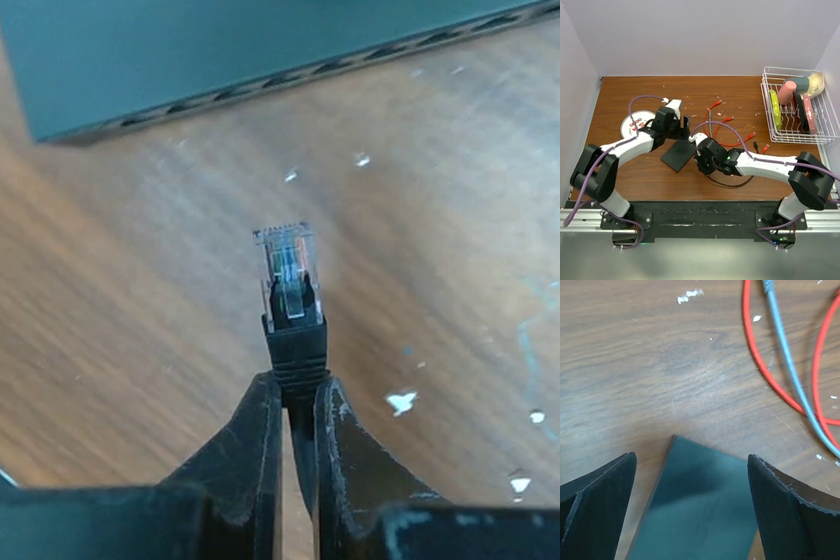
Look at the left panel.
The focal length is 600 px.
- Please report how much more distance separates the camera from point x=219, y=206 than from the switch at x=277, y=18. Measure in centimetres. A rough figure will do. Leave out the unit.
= 4
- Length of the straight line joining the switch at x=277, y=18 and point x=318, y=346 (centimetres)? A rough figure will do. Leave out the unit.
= 9
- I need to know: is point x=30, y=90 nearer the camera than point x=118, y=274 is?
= yes
